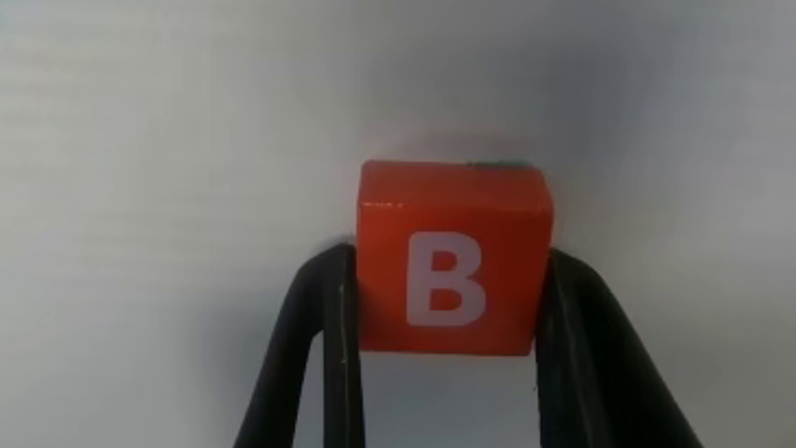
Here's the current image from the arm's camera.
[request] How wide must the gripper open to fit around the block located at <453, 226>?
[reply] Roughly 30 mm.
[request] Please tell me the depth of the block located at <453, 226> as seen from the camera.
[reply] Depth: 109 mm.
